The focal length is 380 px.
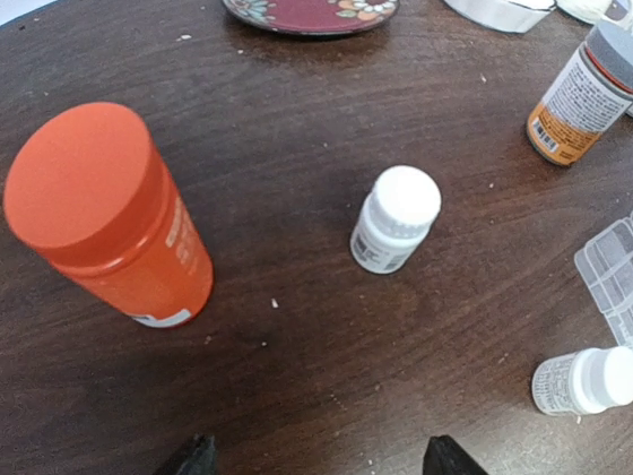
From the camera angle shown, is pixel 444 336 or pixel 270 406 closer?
pixel 270 406

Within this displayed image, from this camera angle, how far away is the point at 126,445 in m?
0.154

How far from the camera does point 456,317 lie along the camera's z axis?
0.643ft

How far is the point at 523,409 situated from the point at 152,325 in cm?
20.5

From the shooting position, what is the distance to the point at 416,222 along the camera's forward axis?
0.502 ft

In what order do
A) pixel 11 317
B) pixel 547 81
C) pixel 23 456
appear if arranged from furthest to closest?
pixel 547 81 → pixel 11 317 → pixel 23 456

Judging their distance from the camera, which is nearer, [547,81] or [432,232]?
[432,232]

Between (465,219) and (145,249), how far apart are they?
184 millimetres

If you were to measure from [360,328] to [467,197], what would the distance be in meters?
0.111

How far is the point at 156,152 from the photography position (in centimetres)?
10.8

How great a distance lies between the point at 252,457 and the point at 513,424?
140mm

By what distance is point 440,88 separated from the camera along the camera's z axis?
0.271 metres

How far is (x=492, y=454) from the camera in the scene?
16.4 cm

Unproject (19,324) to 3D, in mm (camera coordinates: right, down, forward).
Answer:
(-175, 48, 173)

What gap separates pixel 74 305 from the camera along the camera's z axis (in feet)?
0.595

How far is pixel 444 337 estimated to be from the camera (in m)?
0.191

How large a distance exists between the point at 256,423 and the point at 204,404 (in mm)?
27

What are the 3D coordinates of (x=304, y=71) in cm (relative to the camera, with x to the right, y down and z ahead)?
(-0.9, -12.3, 26.6)

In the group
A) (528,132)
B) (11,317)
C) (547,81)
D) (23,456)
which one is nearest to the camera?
(23,456)

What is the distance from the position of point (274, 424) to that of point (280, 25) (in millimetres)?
277

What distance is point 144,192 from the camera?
99mm

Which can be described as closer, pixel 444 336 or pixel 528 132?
pixel 444 336

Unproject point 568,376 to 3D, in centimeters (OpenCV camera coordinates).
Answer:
(12.5, 6.7, 15.1)
